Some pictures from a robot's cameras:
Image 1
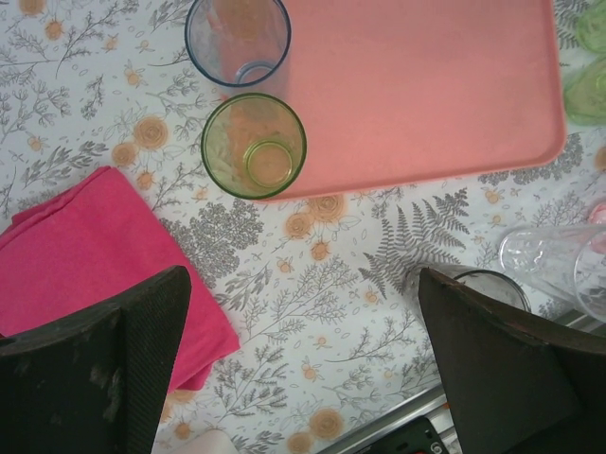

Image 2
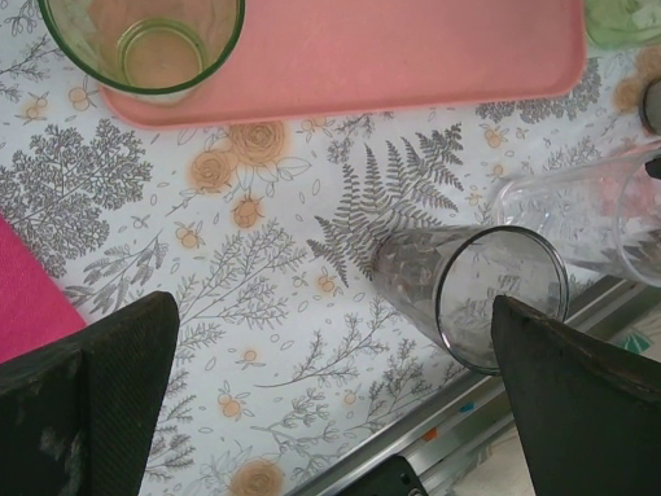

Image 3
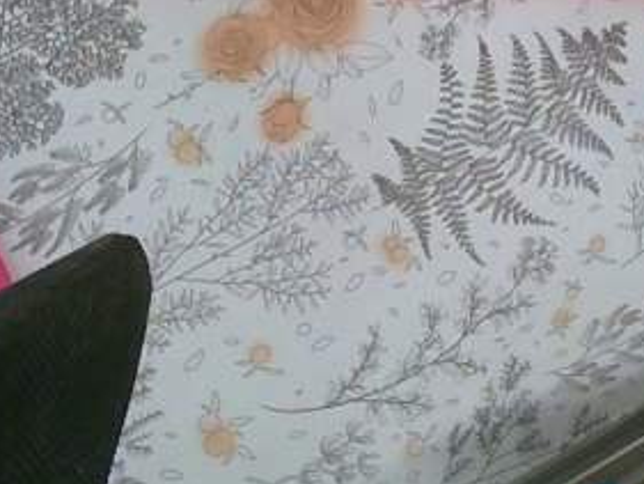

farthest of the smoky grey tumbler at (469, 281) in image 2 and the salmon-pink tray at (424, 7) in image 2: the salmon-pink tray
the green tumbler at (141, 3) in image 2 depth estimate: 0.307m
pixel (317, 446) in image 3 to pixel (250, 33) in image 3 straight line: 0.193m
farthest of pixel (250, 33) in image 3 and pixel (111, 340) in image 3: pixel (250, 33) in image 3
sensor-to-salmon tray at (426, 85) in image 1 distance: 0.423m
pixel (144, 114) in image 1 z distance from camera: 0.431m
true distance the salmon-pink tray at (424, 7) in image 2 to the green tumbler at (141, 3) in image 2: 0.208m
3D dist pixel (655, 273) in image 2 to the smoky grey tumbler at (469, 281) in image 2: 0.118m
